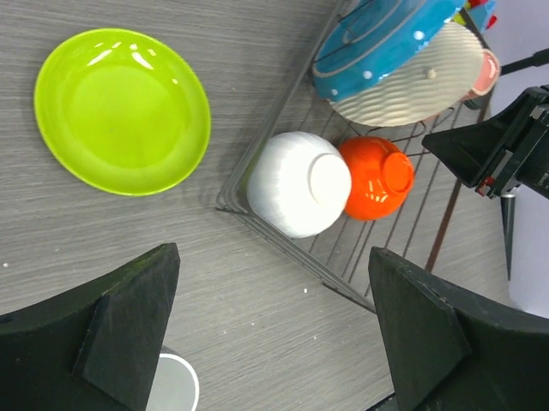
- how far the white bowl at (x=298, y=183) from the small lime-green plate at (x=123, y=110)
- 177 mm
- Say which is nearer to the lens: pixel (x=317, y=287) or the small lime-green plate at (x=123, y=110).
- the small lime-green plate at (x=123, y=110)
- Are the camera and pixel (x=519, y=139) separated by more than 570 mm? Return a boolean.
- false
